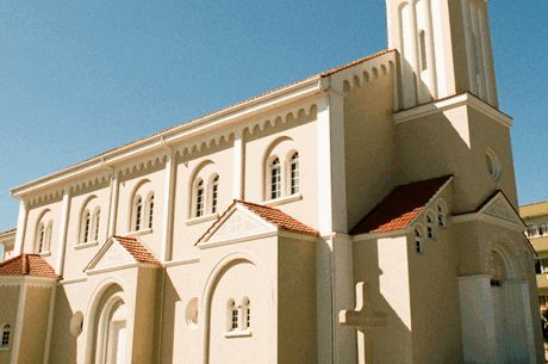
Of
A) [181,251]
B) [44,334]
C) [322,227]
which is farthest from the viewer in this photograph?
[44,334]

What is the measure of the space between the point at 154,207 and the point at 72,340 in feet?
22.6

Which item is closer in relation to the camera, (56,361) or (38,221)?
(56,361)

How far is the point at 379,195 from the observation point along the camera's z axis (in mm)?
22678

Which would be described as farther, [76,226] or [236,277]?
[76,226]

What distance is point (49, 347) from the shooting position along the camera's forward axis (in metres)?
30.9

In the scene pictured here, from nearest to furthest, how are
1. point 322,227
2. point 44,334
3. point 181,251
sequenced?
point 322,227 → point 181,251 → point 44,334

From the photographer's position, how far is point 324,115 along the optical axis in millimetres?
21355

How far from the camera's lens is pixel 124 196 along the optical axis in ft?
98.3

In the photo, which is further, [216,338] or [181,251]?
[181,251]

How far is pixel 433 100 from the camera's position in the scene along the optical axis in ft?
75.4

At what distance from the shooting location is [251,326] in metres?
20.6

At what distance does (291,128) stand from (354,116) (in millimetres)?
2274

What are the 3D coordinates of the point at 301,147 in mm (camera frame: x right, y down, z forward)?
(993, -1204, 22246)

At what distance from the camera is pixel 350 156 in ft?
71.5

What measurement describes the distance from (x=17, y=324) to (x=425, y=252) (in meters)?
19.2

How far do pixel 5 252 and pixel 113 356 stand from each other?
17.3 m

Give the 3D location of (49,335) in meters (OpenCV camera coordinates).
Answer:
(-9.82, 6.69, 31.13)

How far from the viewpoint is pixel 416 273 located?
766 inches

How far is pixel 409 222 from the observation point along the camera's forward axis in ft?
63.3

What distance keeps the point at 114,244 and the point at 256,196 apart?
6851mm

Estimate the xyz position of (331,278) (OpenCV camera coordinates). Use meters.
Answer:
(1.84, 2.97, 20.43)

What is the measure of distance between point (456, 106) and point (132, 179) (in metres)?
14.9
